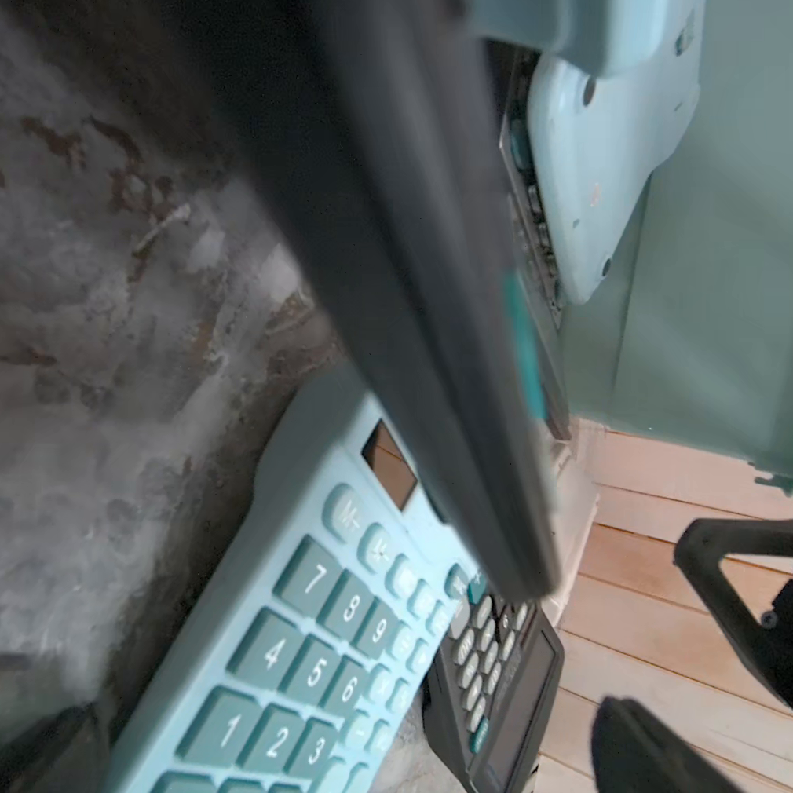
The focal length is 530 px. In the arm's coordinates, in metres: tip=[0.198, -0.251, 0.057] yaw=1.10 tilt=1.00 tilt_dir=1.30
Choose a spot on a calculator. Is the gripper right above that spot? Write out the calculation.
Calculator: at (249, 750)
Spot straight below the gripper: (254, 669)
Gap right in the image: about -0.002 m
Gap up in the image: about -0.019 m
Image right, in the arm's axes = (cos(yaw), sin(yaw)) = (cos(1.10), sin(1.10)) = (0.454, 0.891)
Image up, in the arm's axes = (-sin(yaw), cos(yaw)) = (-0.891, 0.454)
Move = gap right * image right + gap up * image up = -0.002 * (0.454, 0.891) + (-0.019) * (-0.891, 0.454) = (0.016, -0.010) m
Target = tip + move = (0.198, -0.251) + (0.016, -0.010) = (0.214, -0.261) m
Length of the move = sqrt(0.016^2 + (-0.010)^2) = 0.019 m
Lined up (within 0.02 m)? 0.019 < 0.02, so yes
